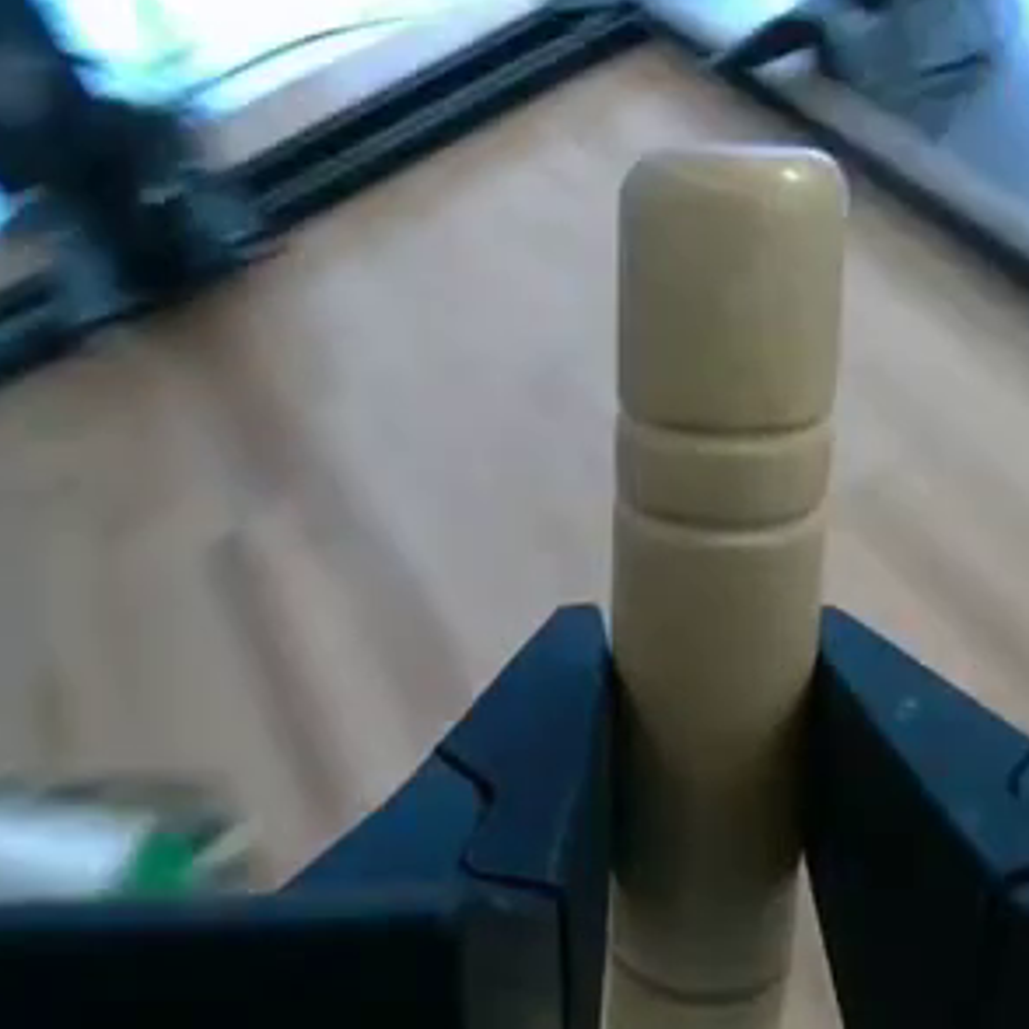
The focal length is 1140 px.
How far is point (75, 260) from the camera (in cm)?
72.9
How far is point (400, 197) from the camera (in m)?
0.730
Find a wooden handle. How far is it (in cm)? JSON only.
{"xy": [729, 316], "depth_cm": 8.3}
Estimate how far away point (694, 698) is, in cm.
8.9
